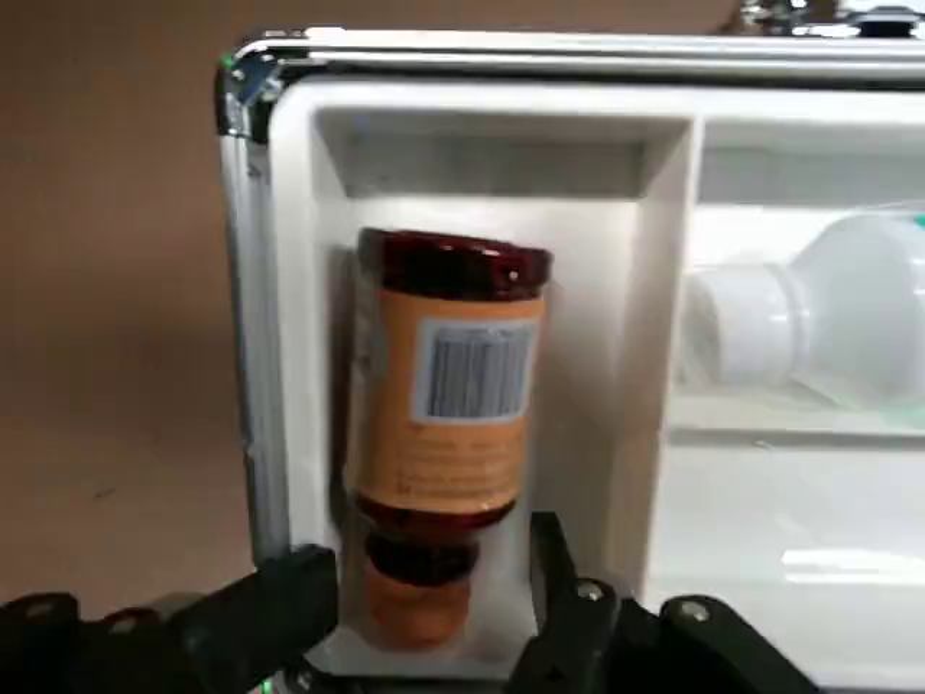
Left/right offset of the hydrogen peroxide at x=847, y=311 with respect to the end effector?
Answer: 9.0 centimetres right
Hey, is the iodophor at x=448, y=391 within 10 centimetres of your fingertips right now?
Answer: Yep
